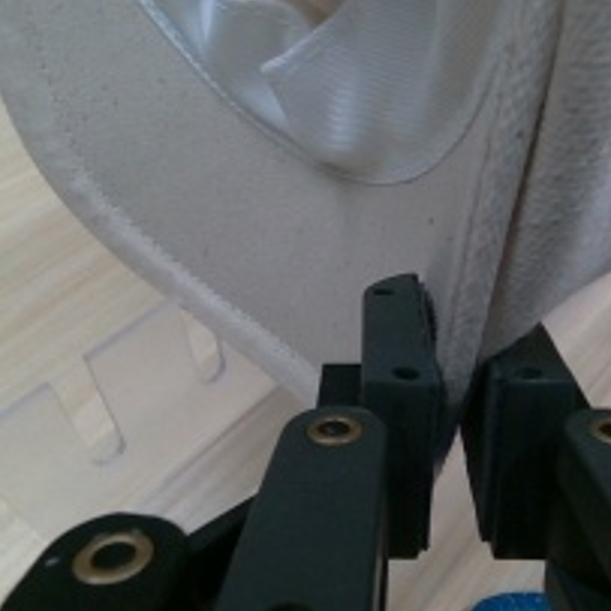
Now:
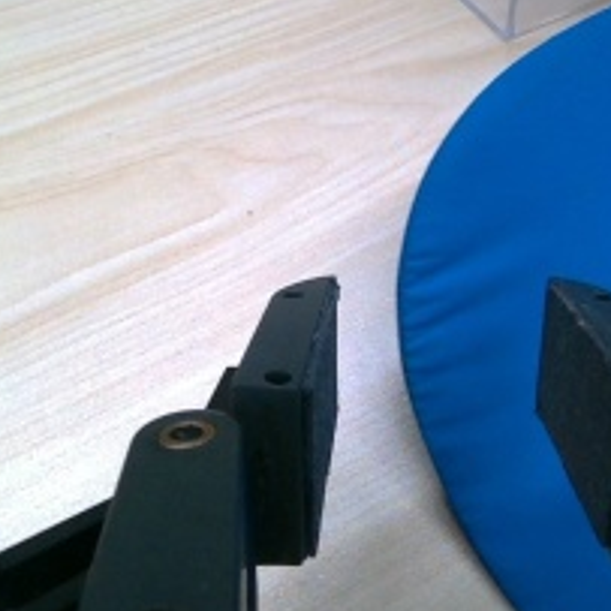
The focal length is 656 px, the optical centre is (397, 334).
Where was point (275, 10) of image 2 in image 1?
out of view
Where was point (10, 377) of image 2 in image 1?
out of view
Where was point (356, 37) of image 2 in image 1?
out of view
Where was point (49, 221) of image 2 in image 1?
out of view
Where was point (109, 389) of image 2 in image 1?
out of view
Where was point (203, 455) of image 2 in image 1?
on the gripper
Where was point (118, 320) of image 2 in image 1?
out of view
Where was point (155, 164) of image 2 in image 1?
out of view
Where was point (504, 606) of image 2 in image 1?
out of view
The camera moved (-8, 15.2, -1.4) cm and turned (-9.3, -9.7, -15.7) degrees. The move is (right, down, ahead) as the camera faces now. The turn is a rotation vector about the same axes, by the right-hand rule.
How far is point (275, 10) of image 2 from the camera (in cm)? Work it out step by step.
Same point in image 1: out of view, so can't triangulate
Depth by eye ≈ 22.2 cm
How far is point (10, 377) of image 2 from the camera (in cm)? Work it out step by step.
Same point in image 1: out of view, so can't triangulate
Depth by eye ≈ 15.4 cm
